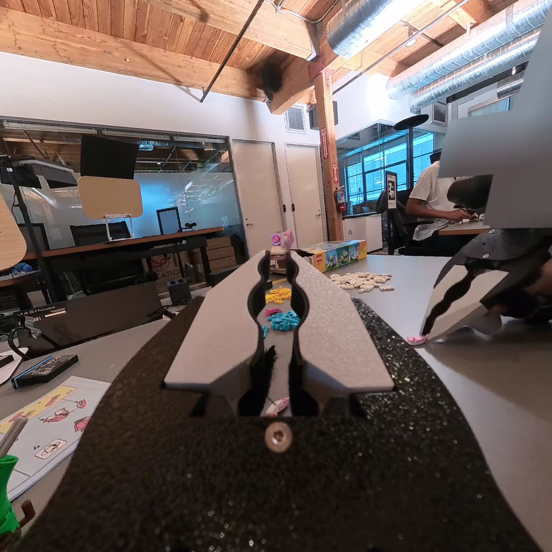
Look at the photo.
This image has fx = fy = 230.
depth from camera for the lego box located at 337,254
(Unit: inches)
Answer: Roughly 27.8 inches from the viewpoint.
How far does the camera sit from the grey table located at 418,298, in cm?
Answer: 39.3 centimeters or so.
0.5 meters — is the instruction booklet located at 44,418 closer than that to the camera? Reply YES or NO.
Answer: YES
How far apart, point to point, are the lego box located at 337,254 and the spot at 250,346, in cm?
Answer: Best guess: 66.7 centimeters.
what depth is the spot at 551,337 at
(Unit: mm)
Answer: The spot at 551,337 sits about 246 millimeters away.
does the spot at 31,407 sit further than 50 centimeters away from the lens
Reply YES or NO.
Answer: NO
